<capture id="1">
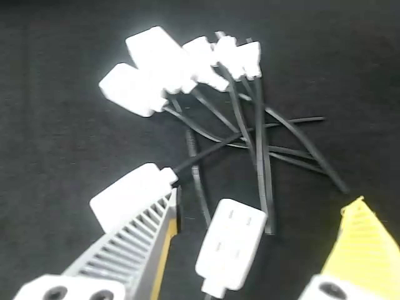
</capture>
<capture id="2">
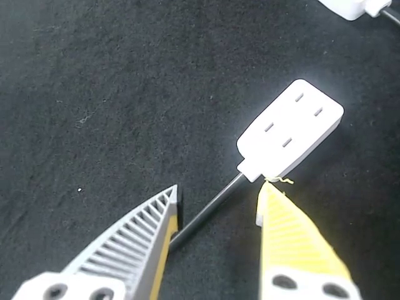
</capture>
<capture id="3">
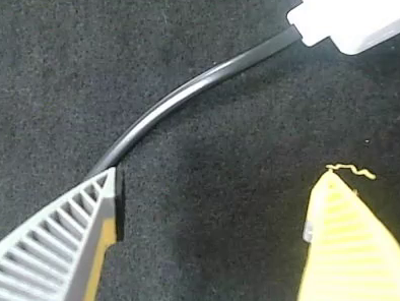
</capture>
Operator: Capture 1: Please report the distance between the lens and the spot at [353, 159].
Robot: Around 21.6cm
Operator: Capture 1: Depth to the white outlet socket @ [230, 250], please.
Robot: Around 17.2cm
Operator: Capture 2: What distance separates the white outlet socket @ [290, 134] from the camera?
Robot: Around 14.0cm
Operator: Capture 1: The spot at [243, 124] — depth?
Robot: Around 22.8cm
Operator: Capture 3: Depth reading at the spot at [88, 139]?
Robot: Around 15.2cm
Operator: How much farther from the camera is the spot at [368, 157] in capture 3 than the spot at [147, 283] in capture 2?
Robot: 5.2cm
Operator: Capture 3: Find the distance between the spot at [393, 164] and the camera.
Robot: Around 13.6cm
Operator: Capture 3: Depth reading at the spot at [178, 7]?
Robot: Around 15.0cm
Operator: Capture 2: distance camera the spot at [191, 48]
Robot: Around 19.6cm
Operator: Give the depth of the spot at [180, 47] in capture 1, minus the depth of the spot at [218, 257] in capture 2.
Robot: 10.5cm
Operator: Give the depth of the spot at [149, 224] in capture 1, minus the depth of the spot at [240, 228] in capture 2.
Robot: -4.9cm
